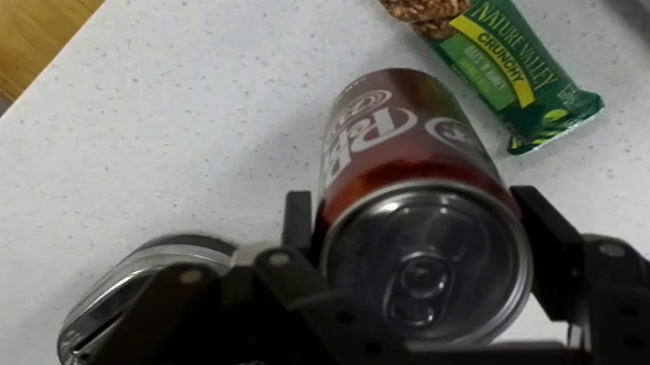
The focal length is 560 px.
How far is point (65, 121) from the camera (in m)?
0.363
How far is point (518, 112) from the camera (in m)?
0.304
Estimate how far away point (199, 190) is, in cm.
38.3
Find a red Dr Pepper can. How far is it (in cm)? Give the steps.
Position in the image: (421, 233)
Endpoints: (318, 205), (517, 205)
Apparent span = 517 − 318 = 199 px
True span ≈ 5.2 cm
Depth = focal length × true span ÷ apparent span = 560 × 5.2 ÷ 199 = 14.6 cm
